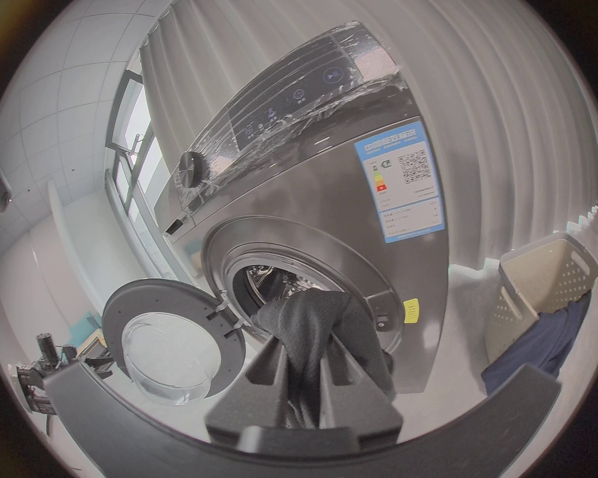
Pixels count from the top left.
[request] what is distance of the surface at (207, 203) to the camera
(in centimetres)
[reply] I'd estimate 24.0 centimetres.
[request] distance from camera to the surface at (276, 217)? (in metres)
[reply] Close to 0.205 metres.
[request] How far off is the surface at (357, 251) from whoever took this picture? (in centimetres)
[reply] Looks like 18.5 centimetres.
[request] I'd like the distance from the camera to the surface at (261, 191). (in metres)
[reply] Depth: 0.193 metres.
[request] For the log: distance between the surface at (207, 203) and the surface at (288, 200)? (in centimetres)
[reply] Estimated: 14.8 centimetres.
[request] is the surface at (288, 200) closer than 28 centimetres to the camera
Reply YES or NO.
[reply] YES
